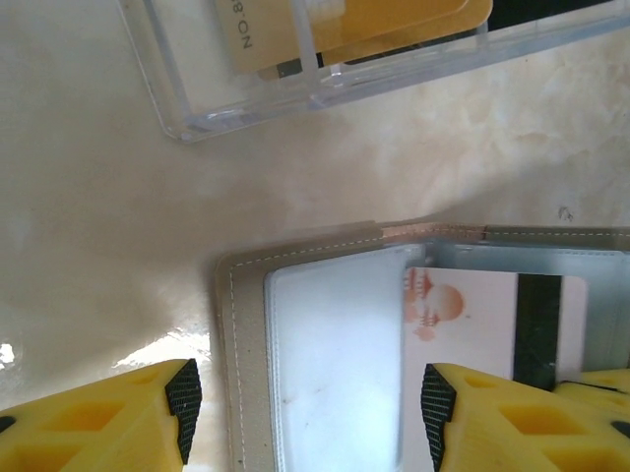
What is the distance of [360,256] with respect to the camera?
132 millimetres

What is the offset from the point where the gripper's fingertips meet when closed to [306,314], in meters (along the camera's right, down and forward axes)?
(-0.001, -0.010, 0.033)

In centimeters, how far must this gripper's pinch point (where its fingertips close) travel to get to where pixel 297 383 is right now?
3.8

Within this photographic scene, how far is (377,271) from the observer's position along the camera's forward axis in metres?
0.137

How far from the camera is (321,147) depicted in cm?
11.7

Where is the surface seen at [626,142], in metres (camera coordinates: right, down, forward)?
(0.166, -0.051, 0.200)

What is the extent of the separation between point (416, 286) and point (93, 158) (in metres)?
0.109

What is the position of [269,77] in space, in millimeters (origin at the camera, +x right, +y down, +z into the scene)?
(-10, -40, 95)

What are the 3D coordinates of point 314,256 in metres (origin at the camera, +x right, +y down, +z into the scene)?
(0.002, 0.005, 0.125)

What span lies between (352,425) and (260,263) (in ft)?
0.243

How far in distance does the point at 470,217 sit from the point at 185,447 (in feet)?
0.421

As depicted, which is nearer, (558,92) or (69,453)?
(69,453)

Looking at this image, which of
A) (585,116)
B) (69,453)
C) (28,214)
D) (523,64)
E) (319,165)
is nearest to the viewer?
(69,453)

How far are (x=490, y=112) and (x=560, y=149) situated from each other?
0.053 m

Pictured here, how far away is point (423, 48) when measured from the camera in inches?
2.94

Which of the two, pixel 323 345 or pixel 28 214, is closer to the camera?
pixel 28 214

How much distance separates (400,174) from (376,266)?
3.3cm

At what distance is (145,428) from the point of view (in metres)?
0.065

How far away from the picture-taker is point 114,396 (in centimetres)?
7.1

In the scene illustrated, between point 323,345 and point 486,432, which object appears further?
point 323,345

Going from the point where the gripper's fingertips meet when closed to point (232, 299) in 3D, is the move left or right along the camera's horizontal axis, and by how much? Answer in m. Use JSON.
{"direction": "left", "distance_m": 0.023}

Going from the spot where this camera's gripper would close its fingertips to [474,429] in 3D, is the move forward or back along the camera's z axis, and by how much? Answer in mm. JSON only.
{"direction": "back", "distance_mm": 27}

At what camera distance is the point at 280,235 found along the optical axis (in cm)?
11.7

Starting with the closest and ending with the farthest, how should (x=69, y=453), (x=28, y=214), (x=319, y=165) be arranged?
(x=69, y=453), (x=28, y=214), (x=319, y=165)

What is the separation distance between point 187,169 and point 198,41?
3.1 cm

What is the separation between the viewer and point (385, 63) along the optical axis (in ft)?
0.265

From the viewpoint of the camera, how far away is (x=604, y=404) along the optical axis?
10.7 centimetres
